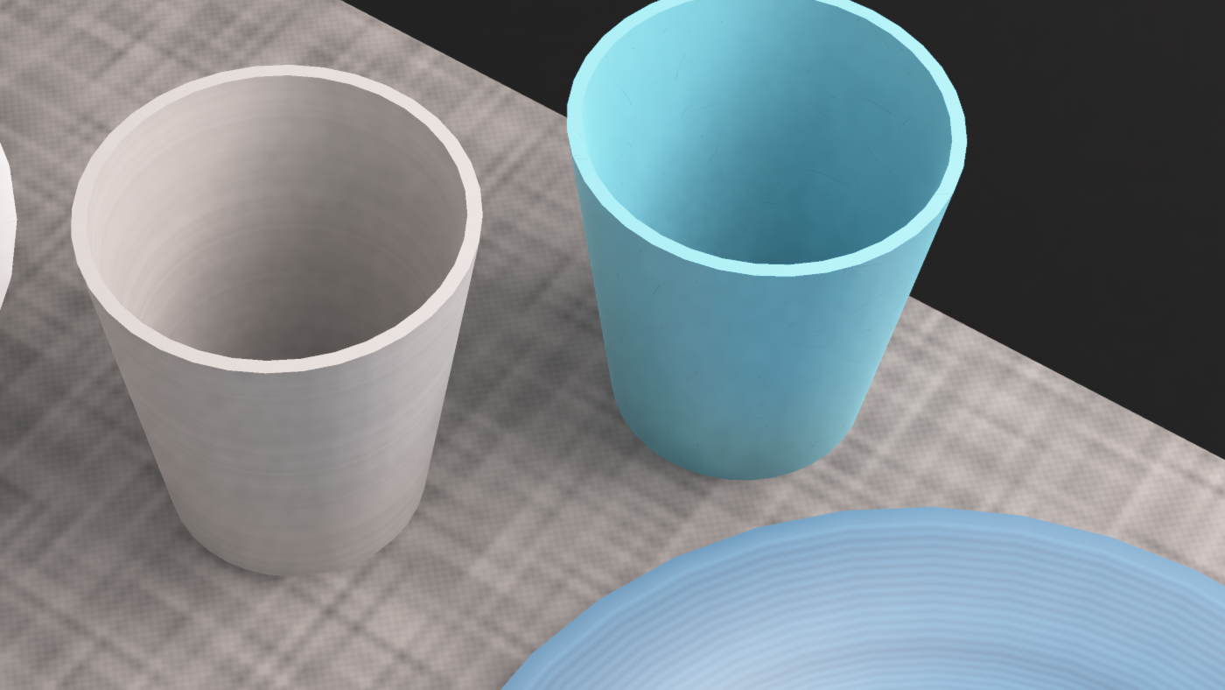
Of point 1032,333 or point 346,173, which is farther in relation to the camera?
point 1032,333

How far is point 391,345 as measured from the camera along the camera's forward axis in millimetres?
548

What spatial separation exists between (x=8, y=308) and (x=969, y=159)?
59.4 cm

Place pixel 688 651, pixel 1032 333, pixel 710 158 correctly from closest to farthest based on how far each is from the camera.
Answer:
pixel 688 651, pixel 710 158, pixel 1032 333

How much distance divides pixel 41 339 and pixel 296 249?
7.2cm

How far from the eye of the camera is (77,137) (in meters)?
0.693

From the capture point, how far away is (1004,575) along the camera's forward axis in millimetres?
605

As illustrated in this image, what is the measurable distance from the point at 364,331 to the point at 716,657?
10.9 centimetres

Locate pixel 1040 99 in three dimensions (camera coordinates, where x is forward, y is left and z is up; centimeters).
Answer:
(112.8, -16.8, 9.6)

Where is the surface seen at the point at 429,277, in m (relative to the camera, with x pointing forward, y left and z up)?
(0.604, 0.038, 0.014)

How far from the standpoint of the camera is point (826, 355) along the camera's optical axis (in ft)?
1.950

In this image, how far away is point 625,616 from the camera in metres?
0.592

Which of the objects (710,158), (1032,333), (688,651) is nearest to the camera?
(688,651)

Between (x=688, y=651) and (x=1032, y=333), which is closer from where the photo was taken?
(x=688, y=651)

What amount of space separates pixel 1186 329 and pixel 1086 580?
58.2 centimetres

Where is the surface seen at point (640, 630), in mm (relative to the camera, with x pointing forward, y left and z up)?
(592, -6, -59)

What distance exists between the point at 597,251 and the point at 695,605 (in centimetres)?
7.6

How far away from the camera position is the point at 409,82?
70.8cm

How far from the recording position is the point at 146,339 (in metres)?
0.545

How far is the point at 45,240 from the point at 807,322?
0.196m

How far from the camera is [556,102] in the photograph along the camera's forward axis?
51.66 inches

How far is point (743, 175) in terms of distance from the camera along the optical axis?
0.646 m
